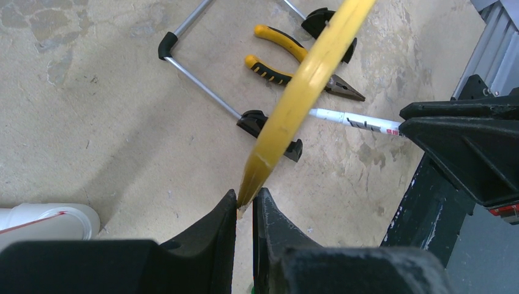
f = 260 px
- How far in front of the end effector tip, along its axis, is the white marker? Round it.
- Roughly 0.06 m.
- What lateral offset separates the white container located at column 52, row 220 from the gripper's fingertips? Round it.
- Left: 0.14 m.
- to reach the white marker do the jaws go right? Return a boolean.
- True
